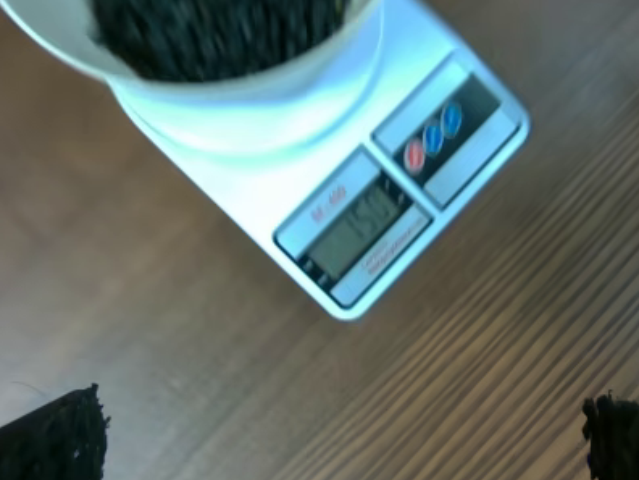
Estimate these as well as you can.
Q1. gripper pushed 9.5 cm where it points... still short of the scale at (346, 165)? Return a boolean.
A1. True

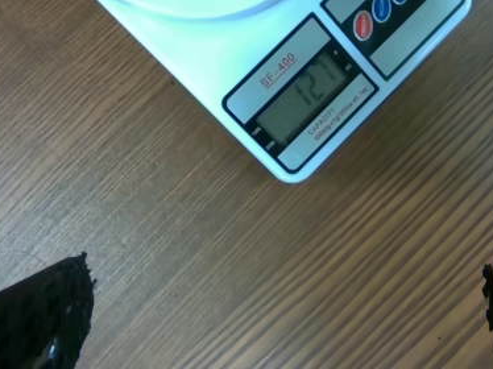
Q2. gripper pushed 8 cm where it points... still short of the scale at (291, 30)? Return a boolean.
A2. True

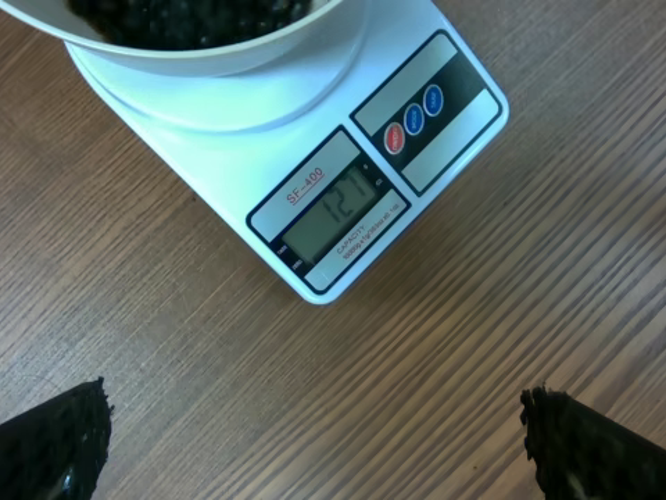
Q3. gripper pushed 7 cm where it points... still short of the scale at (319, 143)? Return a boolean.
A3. True

